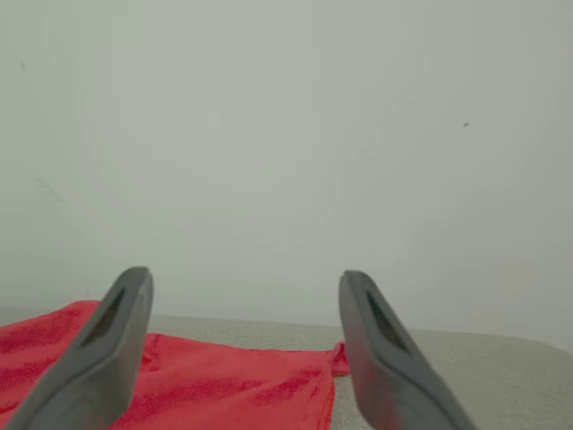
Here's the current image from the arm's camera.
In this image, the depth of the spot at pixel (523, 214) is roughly 64.1 centimetres.
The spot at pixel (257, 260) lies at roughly 65.2 centimetres from the camera.
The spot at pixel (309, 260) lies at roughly 65.3 centimetres from the camera.
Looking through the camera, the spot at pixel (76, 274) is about 65.1 centimetres away.
